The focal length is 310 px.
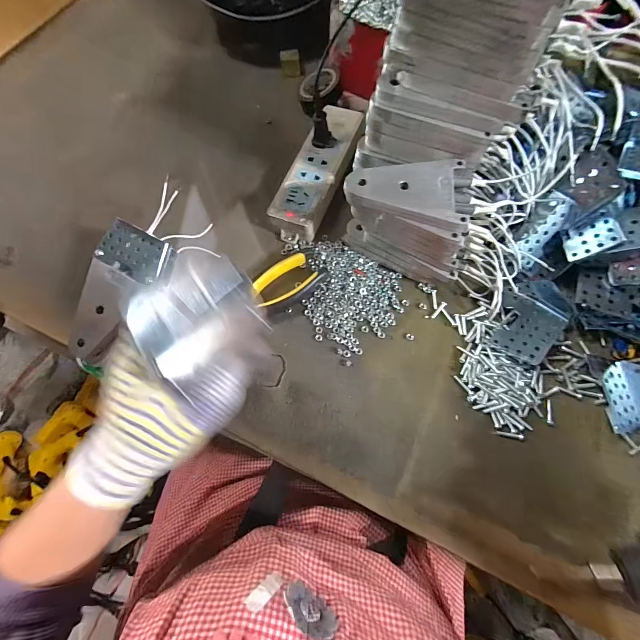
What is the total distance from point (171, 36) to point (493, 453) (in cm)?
72.6

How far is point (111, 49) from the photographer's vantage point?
0.47 m

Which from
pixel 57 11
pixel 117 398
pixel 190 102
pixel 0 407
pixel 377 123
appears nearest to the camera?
pixel 117 398

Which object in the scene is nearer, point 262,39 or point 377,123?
point 377,123

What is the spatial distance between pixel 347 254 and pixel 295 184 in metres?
0.10

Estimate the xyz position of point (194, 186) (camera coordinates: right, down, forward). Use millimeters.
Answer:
(-148, -157, 363)

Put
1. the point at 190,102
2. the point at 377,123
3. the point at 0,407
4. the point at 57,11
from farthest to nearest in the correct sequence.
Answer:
the point at 0,407 > the point at 57,11 > the point at 190,102 > the point at 377,123

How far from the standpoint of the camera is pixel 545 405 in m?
0.29

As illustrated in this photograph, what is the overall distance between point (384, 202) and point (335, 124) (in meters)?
0.18

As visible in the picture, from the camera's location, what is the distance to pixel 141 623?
0.18 metres

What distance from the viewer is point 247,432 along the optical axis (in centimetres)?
28.9

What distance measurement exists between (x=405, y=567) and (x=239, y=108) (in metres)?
0.61

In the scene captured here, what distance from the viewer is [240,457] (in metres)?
0.44

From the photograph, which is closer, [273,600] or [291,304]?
[273,600]

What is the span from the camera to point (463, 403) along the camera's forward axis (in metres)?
0.29

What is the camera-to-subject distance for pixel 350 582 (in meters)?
0.24

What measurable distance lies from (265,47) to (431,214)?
48.6 centimetres

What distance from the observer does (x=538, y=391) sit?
11.65 inches

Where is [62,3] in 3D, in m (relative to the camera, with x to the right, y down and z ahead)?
(-0.426, -0.523, 0.511)

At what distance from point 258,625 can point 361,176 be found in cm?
32.3

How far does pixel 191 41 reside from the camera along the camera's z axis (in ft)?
1.60

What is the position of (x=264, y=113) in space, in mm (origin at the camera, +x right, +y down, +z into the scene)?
(-79, -296, 442)

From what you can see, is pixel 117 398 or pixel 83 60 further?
pixel 83 60
